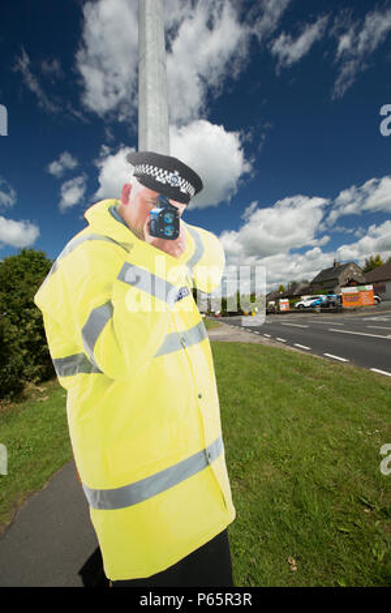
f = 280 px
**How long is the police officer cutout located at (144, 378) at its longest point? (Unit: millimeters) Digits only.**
1400

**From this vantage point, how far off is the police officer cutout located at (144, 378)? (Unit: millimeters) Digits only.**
911

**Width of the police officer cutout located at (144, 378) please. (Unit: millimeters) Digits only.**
488

